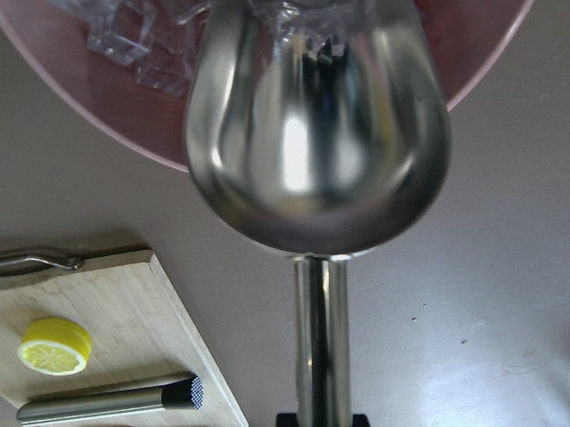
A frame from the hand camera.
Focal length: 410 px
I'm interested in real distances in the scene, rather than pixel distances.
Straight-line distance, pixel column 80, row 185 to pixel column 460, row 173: 11 inches.
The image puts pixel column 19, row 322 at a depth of 15 inches.
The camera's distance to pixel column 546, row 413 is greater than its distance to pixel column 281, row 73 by 17 inches.
